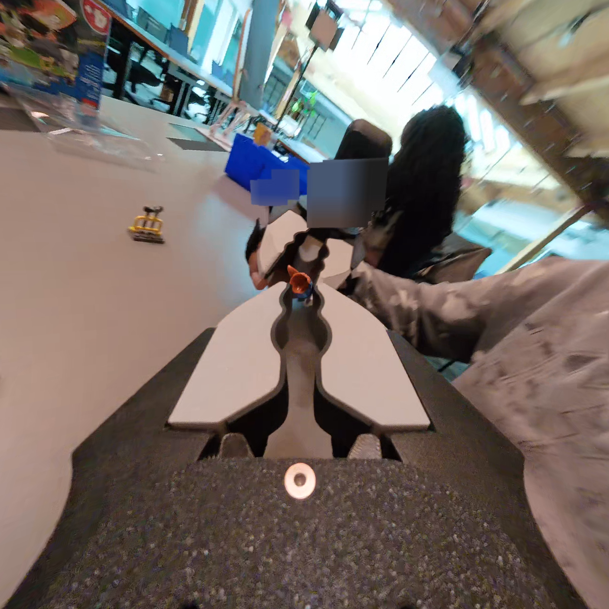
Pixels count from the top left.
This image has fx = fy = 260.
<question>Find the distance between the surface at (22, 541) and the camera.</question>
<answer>around 3.9 inches</answer>
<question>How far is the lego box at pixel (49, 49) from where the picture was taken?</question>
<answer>around 13.2 inches</answer>
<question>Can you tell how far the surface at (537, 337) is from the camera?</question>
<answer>around 11.8 inches</answer>
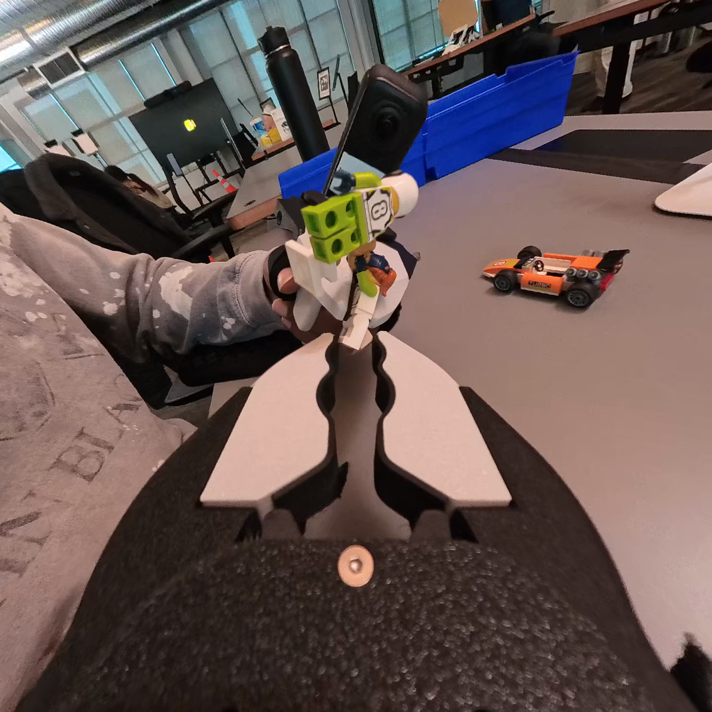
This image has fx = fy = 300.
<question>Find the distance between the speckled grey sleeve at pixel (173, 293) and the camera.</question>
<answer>around 12.8 inches</answer>
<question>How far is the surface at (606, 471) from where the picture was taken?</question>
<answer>around 6.3 inches</answer>
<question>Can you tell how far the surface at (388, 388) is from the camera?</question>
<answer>around 3.8 inches</answer>
